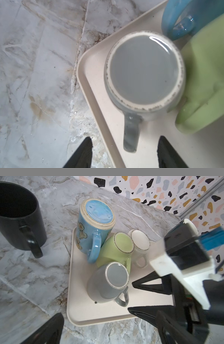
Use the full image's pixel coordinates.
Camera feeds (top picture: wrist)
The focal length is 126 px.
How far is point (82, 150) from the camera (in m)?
0.08
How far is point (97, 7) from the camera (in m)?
0.22
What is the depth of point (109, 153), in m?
0.16
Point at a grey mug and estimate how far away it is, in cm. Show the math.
Location: (143, 71)
Opposite edges: (110, 99), (185, 76)
Size in the image = √((185 − 110)² + (99 − 76)²) = 78 px
Physical size ≈ 5.0 cm
Distance = focal length × physical size / size in the image = 126 × 5.0 / 78 = 8.1 cm
